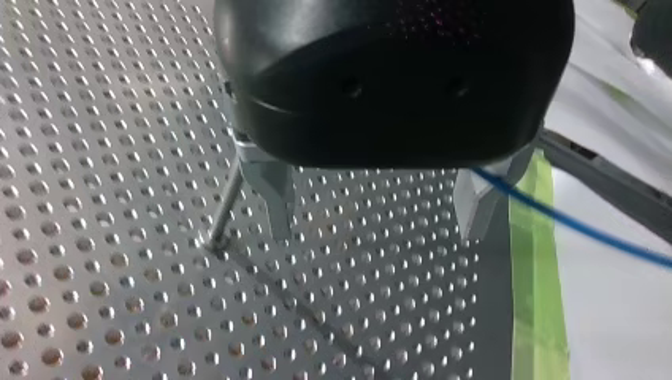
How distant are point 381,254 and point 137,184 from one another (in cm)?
17.4

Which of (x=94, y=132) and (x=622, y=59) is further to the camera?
(x=622, y=59)

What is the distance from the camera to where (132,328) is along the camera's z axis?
0.842 ft

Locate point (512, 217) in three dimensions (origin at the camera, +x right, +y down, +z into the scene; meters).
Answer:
(0.158, 0.012, 0.446)

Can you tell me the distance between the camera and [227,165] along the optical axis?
34.6 cm

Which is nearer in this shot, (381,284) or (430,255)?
(381,284)

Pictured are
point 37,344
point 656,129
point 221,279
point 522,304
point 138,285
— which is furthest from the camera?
point 656,129

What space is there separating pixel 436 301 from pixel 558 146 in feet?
1.05

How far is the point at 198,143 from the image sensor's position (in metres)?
0.35

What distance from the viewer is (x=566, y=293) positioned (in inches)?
16.34

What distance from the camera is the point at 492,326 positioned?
1.180ft

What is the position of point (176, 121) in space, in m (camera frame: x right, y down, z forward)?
(-0.119, -0.061, 0.350)

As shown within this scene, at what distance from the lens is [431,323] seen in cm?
33.9

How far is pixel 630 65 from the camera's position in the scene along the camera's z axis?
88.8 centimetres

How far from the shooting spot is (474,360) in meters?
0.34

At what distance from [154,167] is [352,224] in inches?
5.67

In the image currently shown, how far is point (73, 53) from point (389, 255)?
0.27 metres
